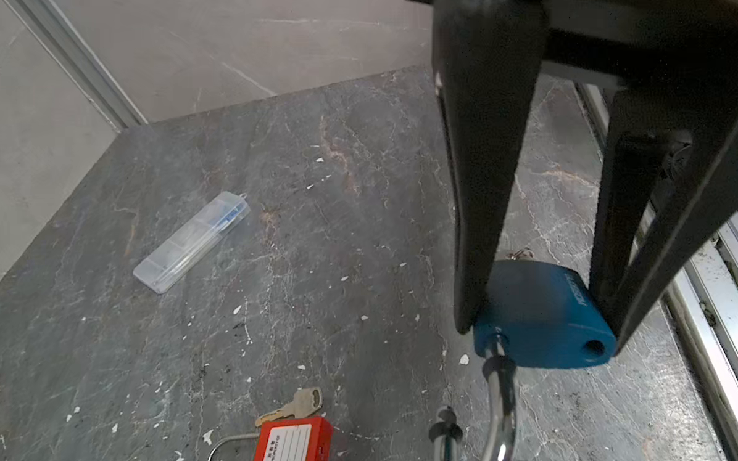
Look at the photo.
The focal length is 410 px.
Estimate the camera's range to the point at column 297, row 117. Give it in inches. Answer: I'd say 25.1 inches.
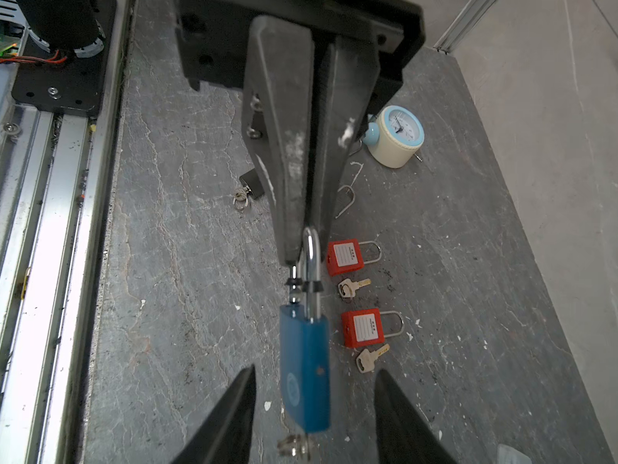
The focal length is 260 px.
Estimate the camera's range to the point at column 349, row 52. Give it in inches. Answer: I'd say 4.0 inches.
